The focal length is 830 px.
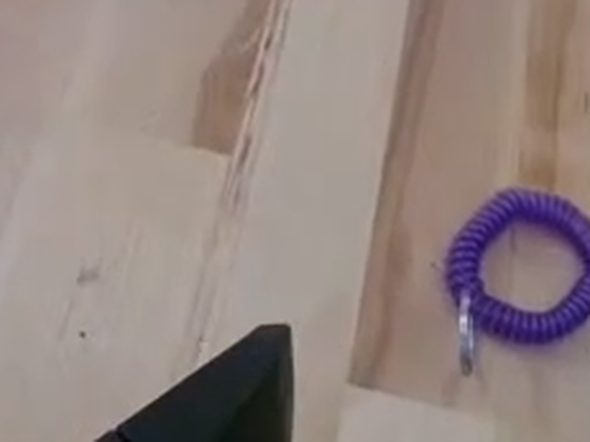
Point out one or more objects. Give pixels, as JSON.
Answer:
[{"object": "purple coil band", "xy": [529, 266]}]

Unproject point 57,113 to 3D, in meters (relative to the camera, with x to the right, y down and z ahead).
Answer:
(-0.064, -0.029, 0.232)

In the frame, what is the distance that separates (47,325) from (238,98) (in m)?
0.09

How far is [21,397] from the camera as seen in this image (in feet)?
0.66

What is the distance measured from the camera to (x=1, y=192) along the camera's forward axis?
0.721 ft

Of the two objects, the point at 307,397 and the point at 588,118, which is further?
the point at 588,118

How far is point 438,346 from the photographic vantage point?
0.23 m

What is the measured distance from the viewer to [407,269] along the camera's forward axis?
0.23 metres

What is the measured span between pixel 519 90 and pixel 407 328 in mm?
95

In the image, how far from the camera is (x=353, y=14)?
26.8 cm

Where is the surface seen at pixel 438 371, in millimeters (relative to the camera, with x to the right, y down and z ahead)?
(40, 41, 225)

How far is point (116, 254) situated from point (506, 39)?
15.0cm

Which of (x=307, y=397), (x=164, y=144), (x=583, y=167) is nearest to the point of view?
(x=307, y=397)

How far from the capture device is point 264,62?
25.3 cm

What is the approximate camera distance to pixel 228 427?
3.03 inches

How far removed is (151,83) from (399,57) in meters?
0.08

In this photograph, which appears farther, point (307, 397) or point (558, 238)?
point (558, 238)

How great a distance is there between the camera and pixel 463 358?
0.23 metres
